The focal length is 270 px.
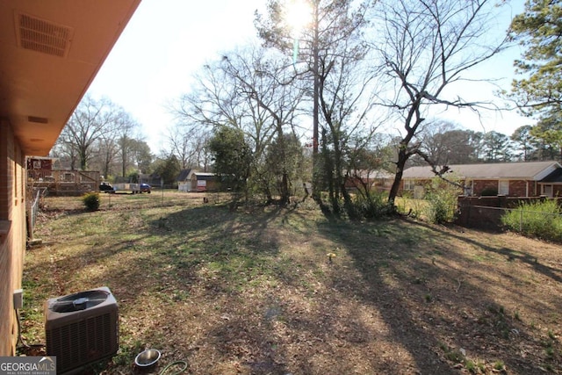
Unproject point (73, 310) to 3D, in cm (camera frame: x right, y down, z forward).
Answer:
(-173, 102, 226)

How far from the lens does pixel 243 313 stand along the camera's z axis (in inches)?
137

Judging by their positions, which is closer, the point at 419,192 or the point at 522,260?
the point at 522,260

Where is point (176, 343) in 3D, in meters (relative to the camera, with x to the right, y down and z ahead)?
(-1.07, 1.61, 2.79)

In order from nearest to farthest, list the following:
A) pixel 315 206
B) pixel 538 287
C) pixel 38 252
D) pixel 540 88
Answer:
1. pixel 538 287
2. pixel 38 252
3. pixel 540 88
4. pixel 315 206

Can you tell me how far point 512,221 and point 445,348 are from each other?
9.23 m

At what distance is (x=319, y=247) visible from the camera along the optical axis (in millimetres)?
6930

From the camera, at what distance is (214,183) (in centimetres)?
1492

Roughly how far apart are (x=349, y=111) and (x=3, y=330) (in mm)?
12770

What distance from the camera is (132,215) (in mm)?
10789

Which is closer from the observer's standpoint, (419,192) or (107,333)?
(107,333)

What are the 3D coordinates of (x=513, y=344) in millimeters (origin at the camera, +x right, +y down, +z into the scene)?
(2506, 1696, 2932)

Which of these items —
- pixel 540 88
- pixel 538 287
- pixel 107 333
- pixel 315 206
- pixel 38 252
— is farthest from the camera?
pixel 315 206

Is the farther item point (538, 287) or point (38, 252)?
point (38, 252)

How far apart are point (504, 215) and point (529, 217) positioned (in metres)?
0.85

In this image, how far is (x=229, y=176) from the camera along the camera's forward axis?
14.0m

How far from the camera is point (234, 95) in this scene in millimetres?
18734

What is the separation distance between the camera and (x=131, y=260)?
5.34 metres

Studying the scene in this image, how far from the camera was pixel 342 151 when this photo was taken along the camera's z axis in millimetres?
12312

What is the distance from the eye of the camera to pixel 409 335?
10.0ft

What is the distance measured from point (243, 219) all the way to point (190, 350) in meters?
8.02

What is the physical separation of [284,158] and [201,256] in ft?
29.6

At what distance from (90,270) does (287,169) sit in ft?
34.4
